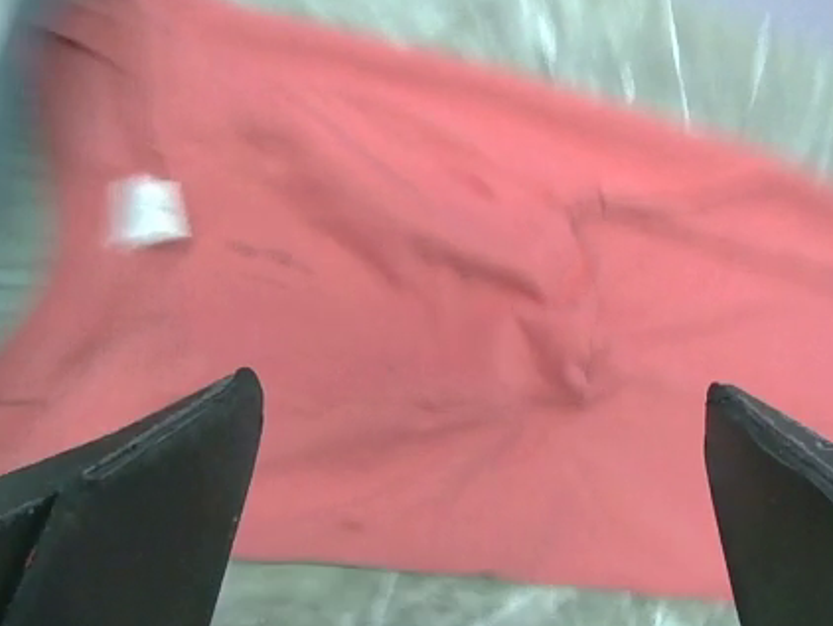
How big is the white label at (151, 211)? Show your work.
Actual span ≈ 3.2 cm
Edge pixels: (151, 176), (151, 243)
Span in the image = 243 - 176 = 67 px
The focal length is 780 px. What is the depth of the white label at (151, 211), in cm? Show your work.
Distance from the camera = focal length × actual span / span in the image = 780 × 3.2 / 67 = 37.3 cm
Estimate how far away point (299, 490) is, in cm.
34.4
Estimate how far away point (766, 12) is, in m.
0.560
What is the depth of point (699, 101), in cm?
52.2
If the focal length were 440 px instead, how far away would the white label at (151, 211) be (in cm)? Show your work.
Distance from the camera = focal length × actual span / span in the image = 440 × 3.2 / 67 = 21.0 cm
